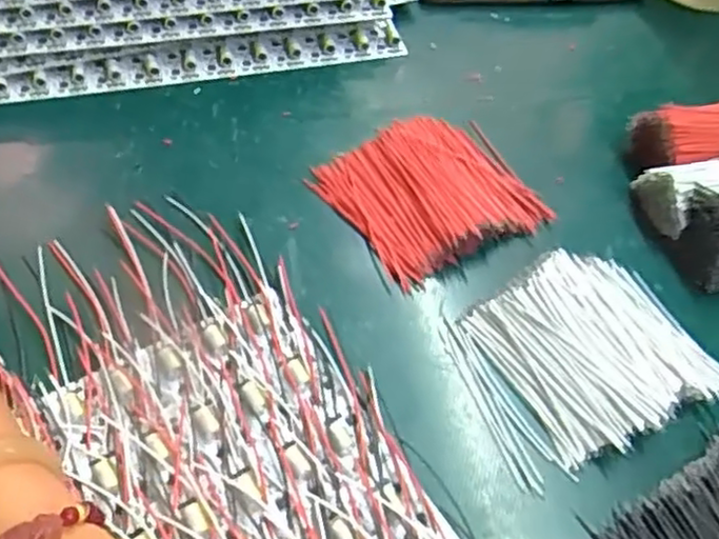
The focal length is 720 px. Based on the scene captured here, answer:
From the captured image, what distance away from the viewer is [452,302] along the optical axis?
36.1 centimetres

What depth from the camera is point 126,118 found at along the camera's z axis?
424 millimetres

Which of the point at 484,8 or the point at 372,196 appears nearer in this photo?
the point at 372,196

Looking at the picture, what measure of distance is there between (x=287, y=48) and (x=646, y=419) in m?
0.31

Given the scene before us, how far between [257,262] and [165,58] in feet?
0.56

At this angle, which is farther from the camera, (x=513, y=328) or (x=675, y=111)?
(x=675, y=111)

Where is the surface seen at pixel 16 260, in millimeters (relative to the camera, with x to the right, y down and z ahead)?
(-169, -4, 349)

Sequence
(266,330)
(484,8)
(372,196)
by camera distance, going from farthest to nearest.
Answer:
1. (484,8)
2. (372,196)
3. (266,330)

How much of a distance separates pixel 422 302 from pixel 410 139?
0.10 m

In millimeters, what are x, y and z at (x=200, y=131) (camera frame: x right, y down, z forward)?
(-94, -81, 422)

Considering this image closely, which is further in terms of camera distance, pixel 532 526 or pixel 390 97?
pixel 390 97

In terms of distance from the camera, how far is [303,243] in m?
0.37

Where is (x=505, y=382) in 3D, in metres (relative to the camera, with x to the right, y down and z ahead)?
(0.067, 0.052, 0.334)

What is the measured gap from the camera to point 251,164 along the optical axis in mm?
410

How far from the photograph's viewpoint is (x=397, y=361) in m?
0.34

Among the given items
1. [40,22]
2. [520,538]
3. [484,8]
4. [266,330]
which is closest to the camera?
[520,538]

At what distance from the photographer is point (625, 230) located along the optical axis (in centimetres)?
40.1

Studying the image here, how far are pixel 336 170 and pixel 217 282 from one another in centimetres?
9.7

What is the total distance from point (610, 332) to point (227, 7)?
29.8 centimetres

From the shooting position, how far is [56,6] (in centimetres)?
42.7

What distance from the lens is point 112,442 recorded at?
300 millimetres

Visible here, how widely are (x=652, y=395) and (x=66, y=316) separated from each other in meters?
0.26

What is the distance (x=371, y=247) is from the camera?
377 mm
